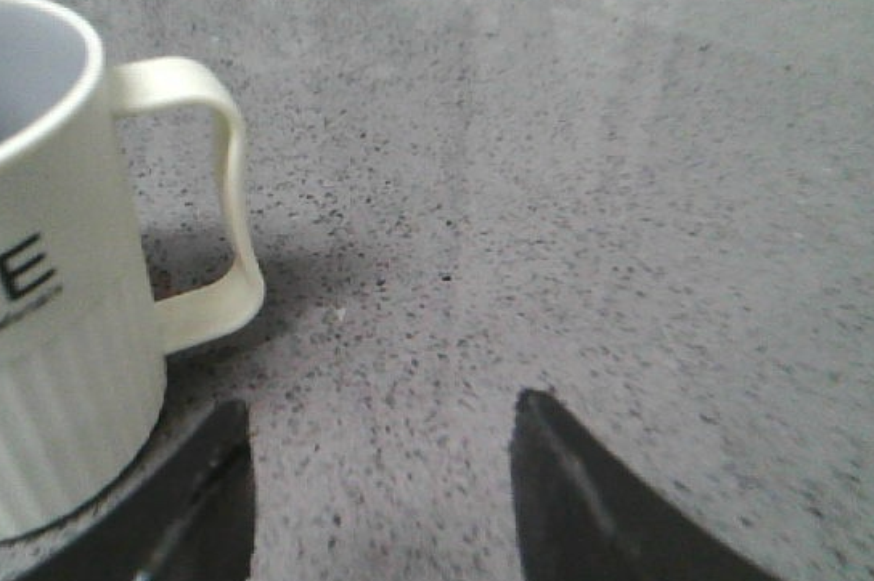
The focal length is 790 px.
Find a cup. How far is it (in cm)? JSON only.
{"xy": [23, 337], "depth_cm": 14.4}
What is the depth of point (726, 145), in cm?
30.0
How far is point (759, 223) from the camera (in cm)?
26.4
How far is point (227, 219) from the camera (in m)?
0.193
